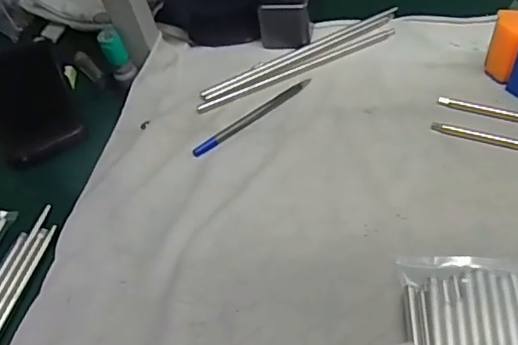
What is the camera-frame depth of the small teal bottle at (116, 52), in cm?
51.7
